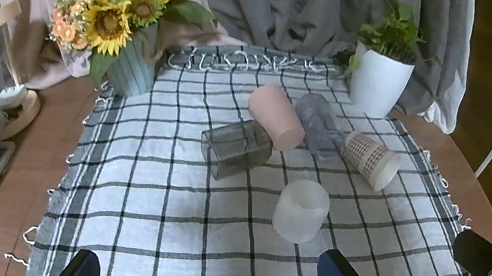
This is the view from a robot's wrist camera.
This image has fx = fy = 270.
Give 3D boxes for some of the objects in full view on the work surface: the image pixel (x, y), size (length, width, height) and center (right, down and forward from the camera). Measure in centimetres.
- white translucent cup: [302, 207], [5.9, 5.7, 6.2], [6.9, 9.4, 32.0] cm
- gray transparent cup: [229, 150], [10.1, 7.1, 5.1], [-1.7, 1.6, 40.6] cm

